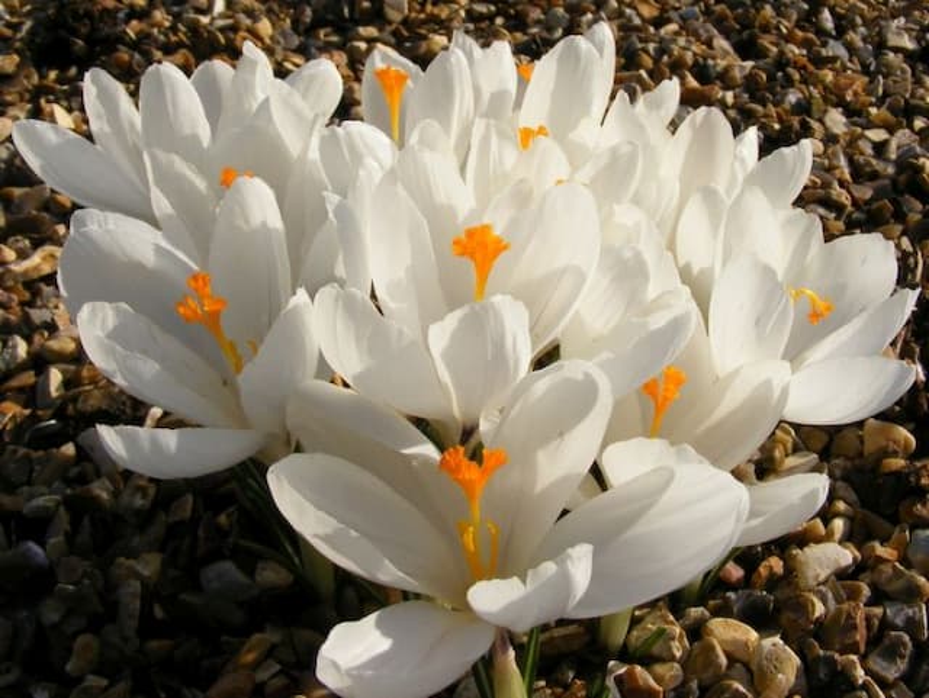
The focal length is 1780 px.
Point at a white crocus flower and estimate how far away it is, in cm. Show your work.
Location: (182, 141)
Endpoints: (39, 176), (338, 97)
Size in pixels = sqrt((338 - 39)^2 + (176 - 97)^2) = 309 px
True size ≈ 6.5 cm
Depth = focal length * true size / size in pixels = 1780 * 6.5 / 309 = 37.4 cm
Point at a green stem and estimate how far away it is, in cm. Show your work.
Location: (531, 659)
Endpoints: (527, 692), (536, 626)
Size in pixels = sqrt((536 - 527)^2 + (692 - 626)^2) = 67 px
True size ≈ 1.3 cm
Depth = focal length * true size / size in pixels = 1780 * 1.3 / 67 = 34.5 cm
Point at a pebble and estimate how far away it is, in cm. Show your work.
Location: (819, 563)
Endpoints: (793, 569), (851, 553)
Size in pixels = sqrt((851 - 793)^2 + (569 - 553)^2) = 60 px
True size ≈ 1.4 cm
Depth = focal length * true size / size in pixels = 1780 * 1.4 / 60 = 41.5 cm
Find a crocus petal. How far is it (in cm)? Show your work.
Location: (543, 453)
Endpoints: (500, 572), (578, 362)
Size in pixels = sqrt((578 - 500)^2 + (572 - 362)^2) = 224 px
True size ≈ 3.9 cm
Depth = focal length * true size / size in pixels = 1780 * 3.9 / 224 = 31.0 cm
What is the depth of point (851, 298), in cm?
35.8
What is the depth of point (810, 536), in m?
0.421
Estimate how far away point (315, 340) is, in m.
0.312
